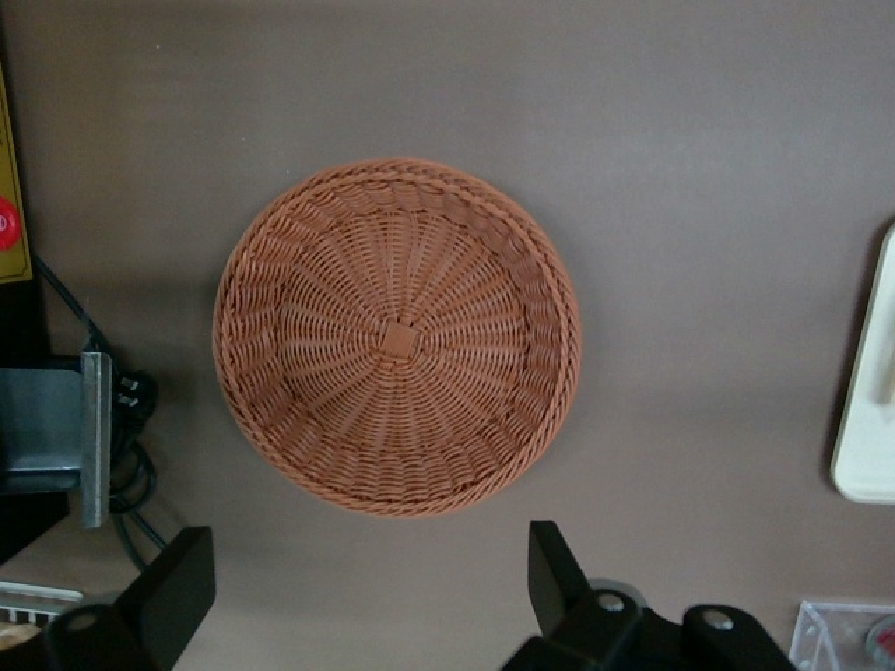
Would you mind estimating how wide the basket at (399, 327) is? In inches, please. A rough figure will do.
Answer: About 11 inches.
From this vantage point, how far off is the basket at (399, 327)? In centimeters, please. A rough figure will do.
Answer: Looks like 47 centimeters.
